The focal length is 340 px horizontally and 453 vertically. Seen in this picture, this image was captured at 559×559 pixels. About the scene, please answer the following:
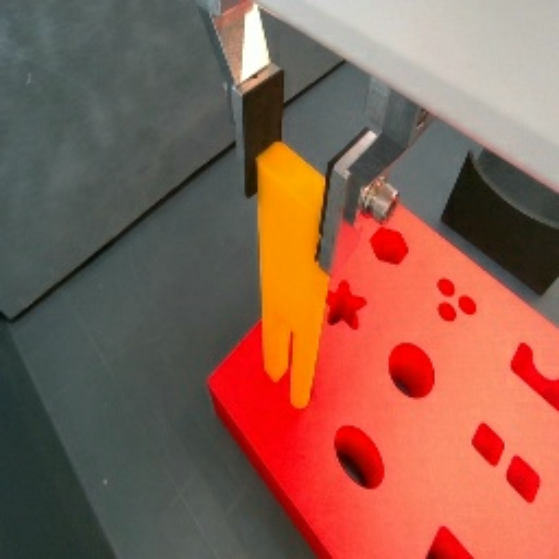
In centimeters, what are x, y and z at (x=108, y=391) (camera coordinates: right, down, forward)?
(-15.0, 7.5, 31.0)

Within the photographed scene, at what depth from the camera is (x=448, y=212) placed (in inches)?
15.48

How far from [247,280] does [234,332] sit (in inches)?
1.94

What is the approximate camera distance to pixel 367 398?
0.26 meters

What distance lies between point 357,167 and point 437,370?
201mm

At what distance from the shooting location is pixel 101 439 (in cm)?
29.1

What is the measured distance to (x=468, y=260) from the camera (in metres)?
0.32

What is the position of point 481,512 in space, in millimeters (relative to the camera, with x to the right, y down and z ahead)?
(137, 113, 222)

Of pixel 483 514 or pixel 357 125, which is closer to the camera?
pixel 483 514

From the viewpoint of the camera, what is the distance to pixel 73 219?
36.2cm

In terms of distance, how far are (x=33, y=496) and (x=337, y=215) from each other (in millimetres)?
238

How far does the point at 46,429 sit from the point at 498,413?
36.0 cm

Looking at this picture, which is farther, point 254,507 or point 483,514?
point 254,507

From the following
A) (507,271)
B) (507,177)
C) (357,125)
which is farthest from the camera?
(357,125)

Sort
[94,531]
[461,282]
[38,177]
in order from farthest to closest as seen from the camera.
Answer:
[38,177] > [461,282] > [94,531]

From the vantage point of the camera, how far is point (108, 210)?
379mm

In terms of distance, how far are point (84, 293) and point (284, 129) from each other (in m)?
0.30

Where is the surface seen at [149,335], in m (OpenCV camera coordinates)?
(-0.122, 0.039, 0.337)

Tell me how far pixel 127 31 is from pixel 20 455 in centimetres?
33.6

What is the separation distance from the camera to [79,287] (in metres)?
0.36

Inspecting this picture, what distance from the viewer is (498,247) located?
1.208ft

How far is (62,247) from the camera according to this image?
357mm

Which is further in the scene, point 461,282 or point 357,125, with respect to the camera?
point 357,125
